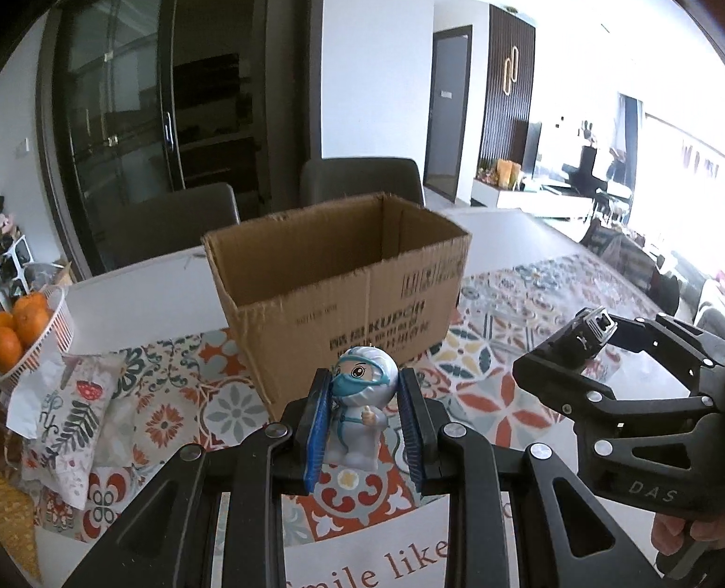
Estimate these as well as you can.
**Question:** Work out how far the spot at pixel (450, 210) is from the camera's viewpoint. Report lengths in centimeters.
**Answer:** about 75 centimetres

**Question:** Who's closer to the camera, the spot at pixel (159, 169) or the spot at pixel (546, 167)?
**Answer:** the spot at pixel (159, 169)

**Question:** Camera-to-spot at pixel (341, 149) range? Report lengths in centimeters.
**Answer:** about 134 centimetres

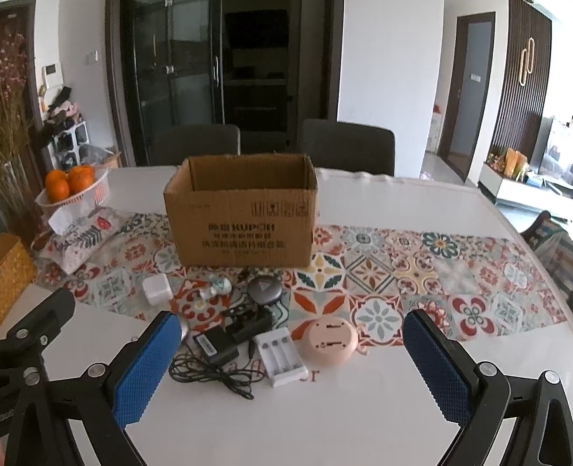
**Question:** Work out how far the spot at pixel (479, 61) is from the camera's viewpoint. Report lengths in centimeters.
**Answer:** about 231 centimetres

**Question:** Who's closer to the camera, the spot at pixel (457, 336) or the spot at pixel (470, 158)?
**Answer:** the spot at pixel (457, 336)

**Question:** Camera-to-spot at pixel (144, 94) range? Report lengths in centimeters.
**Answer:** about 156 centimetres

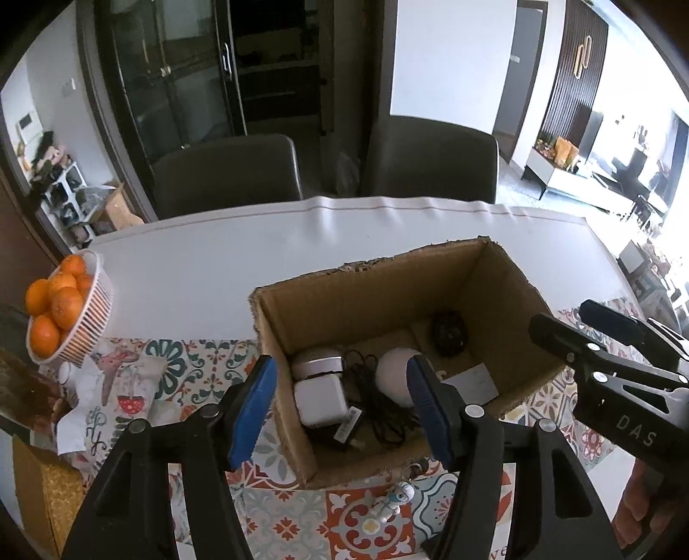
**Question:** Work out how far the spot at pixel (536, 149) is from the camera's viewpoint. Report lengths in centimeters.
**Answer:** about 173 centimetres

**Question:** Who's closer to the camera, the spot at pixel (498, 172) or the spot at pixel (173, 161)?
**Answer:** the spot at pixel (173, 161)

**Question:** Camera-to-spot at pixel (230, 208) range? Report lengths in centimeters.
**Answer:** about 50 centimetres

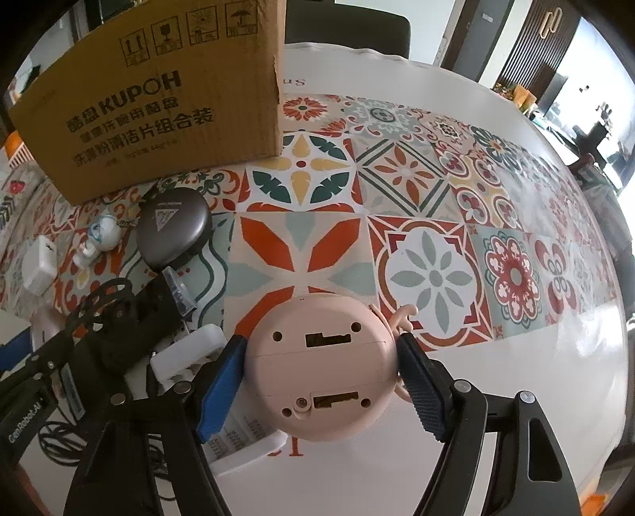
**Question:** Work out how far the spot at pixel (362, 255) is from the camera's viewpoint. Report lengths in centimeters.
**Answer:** about 16 centimetres

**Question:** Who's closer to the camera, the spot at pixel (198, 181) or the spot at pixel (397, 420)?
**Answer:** the spot at pixel (397, 420)

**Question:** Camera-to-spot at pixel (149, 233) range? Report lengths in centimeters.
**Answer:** about 12 centimetres

